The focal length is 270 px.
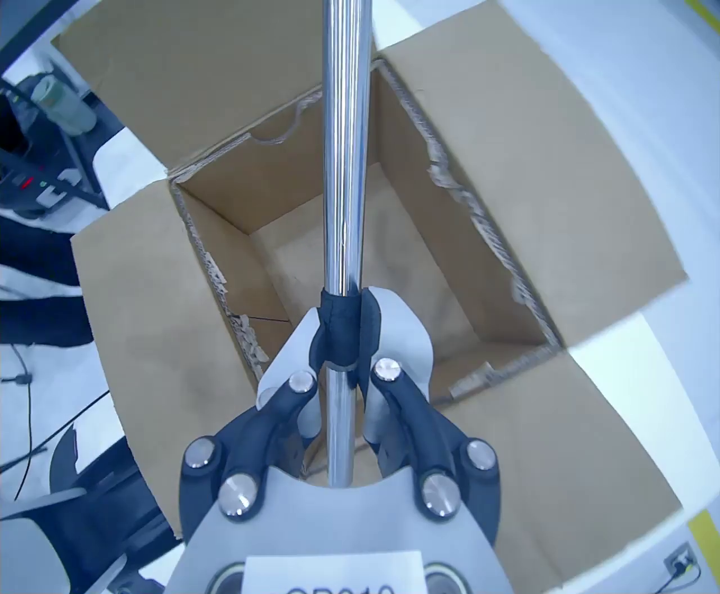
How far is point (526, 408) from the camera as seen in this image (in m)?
0.20

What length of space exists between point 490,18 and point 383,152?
0.556ft

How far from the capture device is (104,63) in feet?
0.60

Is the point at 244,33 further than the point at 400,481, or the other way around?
the point at 244,33

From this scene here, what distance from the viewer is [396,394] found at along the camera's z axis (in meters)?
0.09

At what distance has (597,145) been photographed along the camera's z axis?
0.719 ft

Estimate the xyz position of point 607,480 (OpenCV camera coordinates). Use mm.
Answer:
(183, 134, 179)

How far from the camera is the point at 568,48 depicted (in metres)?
1.04

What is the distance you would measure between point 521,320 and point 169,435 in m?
0.32

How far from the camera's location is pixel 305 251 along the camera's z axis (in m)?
0.40

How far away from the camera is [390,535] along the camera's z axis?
7.1 cm

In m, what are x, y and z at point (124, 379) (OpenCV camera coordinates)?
(-0.202, 0.077, 0.235)

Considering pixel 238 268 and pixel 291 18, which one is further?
pixel 238 268

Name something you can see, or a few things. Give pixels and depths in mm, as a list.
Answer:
- open cardboard box (505, 145): 229 mm
- polished metal rod (345, 141): 113 mm

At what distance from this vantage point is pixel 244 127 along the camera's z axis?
0.26 m

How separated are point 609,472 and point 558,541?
0.201ft

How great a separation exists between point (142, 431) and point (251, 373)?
0.354ft

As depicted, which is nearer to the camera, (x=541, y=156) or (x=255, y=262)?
(x=541, y=156)
